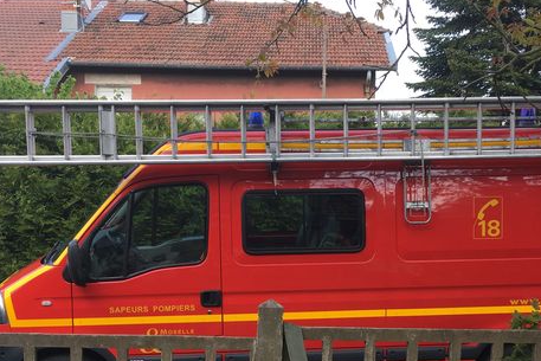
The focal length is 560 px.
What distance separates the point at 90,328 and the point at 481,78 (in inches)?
133

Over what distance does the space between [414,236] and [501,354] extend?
128cm

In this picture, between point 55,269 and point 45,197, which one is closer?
point 55,269

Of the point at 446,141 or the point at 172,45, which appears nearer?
the point at 446,141

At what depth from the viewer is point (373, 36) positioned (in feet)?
54.6

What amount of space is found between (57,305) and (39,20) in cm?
1706

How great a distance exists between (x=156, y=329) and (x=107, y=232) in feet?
2.83

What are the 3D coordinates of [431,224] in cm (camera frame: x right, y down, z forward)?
(129, 35, 445)

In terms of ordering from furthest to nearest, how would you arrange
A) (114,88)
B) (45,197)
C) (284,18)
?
(114,88) → (45,197) → (284,18)

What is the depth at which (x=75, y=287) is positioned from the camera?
4.41 meters

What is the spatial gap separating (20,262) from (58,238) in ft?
1.81

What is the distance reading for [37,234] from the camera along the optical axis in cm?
719

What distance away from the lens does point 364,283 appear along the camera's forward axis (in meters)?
4.42

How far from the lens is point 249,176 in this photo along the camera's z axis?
179 inches

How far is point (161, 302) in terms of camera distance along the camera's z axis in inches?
174

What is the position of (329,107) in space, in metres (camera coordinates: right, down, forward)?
(0.45, -0.55, 4.23)

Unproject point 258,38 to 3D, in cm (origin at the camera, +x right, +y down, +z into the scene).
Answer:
(-35, -429, 1718)

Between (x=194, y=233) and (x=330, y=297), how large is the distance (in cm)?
119

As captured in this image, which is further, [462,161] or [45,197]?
[45,197]

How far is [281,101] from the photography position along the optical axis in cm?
420

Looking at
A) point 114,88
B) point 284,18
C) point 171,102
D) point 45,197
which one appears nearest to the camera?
point 171,102

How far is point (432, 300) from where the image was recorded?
440 cm

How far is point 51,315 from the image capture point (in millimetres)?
4395
